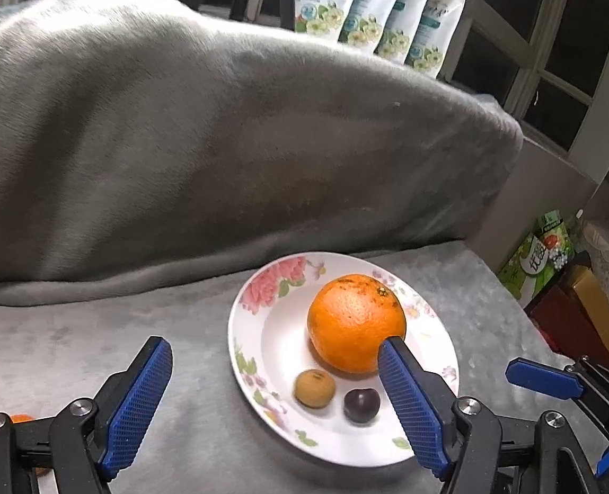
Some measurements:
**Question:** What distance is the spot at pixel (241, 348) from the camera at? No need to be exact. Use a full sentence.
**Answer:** The z-distance from the camera to the spot at pixel (241, 348) is 0.19 meters.

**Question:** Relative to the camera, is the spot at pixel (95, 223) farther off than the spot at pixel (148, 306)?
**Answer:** nope

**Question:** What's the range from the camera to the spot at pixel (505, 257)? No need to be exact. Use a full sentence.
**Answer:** The range from the camera to the spot at pixel (505, 257) is 0.67 meters.

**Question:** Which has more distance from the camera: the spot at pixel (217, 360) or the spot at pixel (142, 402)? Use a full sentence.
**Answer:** In this photo, of the spot at pixel (142, 402) and the spot at pixel (217, 360), the more distant one is the spot at pixel (217, 360).

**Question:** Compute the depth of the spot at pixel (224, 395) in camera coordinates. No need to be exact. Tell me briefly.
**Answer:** The spot at pixel (224, 395) sits 0.19 meters from the camera.

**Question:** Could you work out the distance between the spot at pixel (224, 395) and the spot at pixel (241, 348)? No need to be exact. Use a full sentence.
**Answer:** The 3D distance between the spot at pixel (224, 395) and the spot at pixel (241, 348) comes to 0.04 meters.

